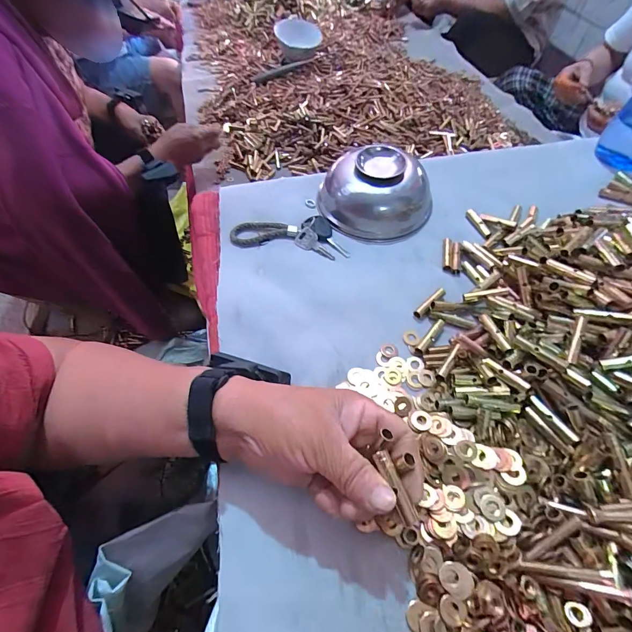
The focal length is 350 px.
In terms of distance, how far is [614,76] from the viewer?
992mm

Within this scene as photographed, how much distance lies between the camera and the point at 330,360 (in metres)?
0.33

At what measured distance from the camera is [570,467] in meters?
0.27

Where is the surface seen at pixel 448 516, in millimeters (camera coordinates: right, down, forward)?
(95, 143, 249)

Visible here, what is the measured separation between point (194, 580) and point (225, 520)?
1.194 feet

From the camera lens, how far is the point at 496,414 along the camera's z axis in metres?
0.29

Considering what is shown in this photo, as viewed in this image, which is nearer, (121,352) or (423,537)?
(423,537)

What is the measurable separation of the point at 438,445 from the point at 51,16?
92.9 cm

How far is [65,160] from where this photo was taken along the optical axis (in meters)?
0.60

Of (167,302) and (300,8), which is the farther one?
(300,8)

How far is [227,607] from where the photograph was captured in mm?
236

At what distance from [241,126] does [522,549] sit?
3.204 ft

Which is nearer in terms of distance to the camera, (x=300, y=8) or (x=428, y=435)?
(x=428, y=435)

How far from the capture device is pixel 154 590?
38.5 centimetres

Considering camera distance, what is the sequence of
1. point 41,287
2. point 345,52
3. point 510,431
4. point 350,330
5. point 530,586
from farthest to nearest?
point 345,52 > point 41,287 > point 350,330 > point 510,431 > point 530,586

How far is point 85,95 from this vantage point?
0.89m

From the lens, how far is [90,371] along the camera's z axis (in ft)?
0.95

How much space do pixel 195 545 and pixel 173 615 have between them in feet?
0.71

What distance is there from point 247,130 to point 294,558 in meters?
0.91

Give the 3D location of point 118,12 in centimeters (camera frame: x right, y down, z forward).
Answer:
(-34.8, -53.7, 61.5)

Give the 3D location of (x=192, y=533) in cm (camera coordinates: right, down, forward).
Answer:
(-13.5, 23.8, 38.2)

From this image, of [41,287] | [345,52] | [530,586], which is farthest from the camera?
[345,52]

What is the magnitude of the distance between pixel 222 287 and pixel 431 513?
27.5 centimetres
